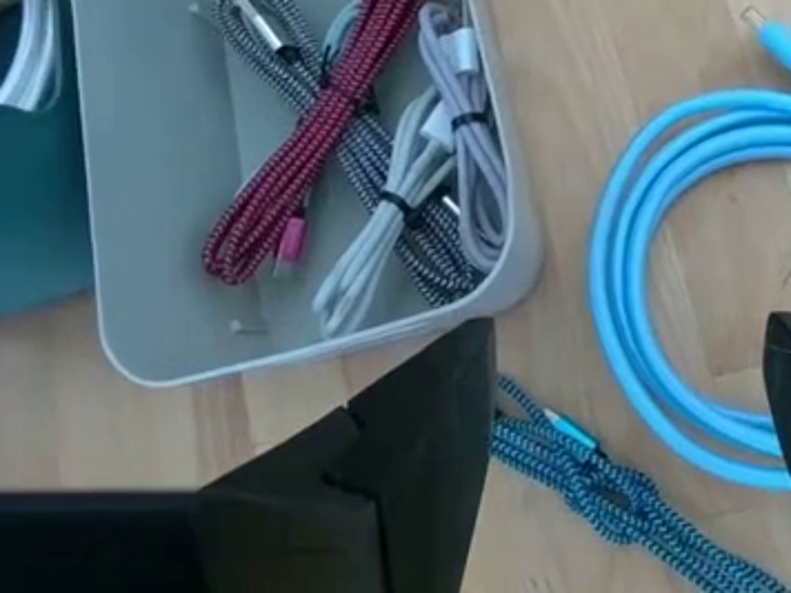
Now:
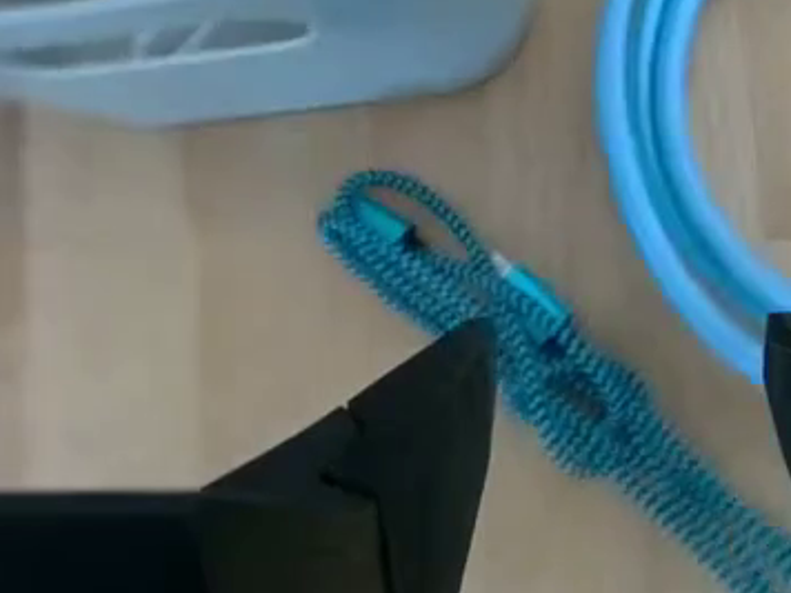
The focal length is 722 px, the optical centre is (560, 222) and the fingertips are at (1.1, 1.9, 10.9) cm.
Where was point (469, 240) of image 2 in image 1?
[529, 405]
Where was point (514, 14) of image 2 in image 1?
[533, 261]
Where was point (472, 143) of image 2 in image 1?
[521, 343]
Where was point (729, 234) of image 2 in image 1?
[680, 381]
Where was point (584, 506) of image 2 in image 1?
[626, 564]
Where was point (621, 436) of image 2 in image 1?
[640, 515]
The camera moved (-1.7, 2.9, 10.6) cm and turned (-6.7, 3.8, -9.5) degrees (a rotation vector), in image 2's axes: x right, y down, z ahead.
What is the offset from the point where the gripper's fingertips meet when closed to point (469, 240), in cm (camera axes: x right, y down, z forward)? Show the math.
In image 1: (529, 405)
Lens distortion: small
With the camera's turn undone = (529, 405) rotated by (6.7, -3.8, 9.5) degrees = (460, 307)
Parallax in y = 307 - 240 = 67 px
Pixels from centre = 307 - 222 = 85 px
Depth = (focal length · move down - pixels from centre · move ahead) / parallax = (722 · 2.9 - 85 · 10.6) / 67 = (2093.8 - 901) / 67 = 1192.8 / 67 = 17.8 cm
Right of the camera = (x - centre x) · depth / focal length = (469 - 560) · 17.8 / 722 = -2.2 cm
Down from the camera = (y - centre y) · depth / focal length = (240 - 222) · 17.8 / 722 = 0.4 cm
From the fingertips = (right, down, depth) - fingertips = (-2.2, 0.4, 17.8) - (1.1, 1.9, 10.9) = (-3.3, -1.5, 6.9) cm
Between the fingers? no
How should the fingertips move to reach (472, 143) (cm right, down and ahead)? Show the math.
In image 1: (521, 343)
Lens distortion: small
With the camera's turn undone = (521, 343) rotated by (6.7, -3.8, 9.5) degrees = (461, 246)
Parallax in y = 246 - 143 = 103 px
Pixels from centre = 246 - 222 = 24 px
Depth = (focal length · move down - pixels from centre · move ahead) / parallax = (722 · 2.9 - 24 · 10.6) / 103 = (2093.8 - 254.4) / 103 = 1839.4 / 103 = 17.9 cm
Right of the camera = (x - centre x) · depth / focal length = (472 - 560) · 17.9 / 722 = -2.2 cm
Down from the camera = (y - centre y) · depth / focal length = (143 - 222) · 17.9 / 722 = -2.0 cm
From the fingertips = (right, down, depth) - fingertips = (-2.2, -2.0, 17.9) - (1.1, 1.9, 10.9) = (-3.3, -3.9, 7.0) cm
Between the fingers? no
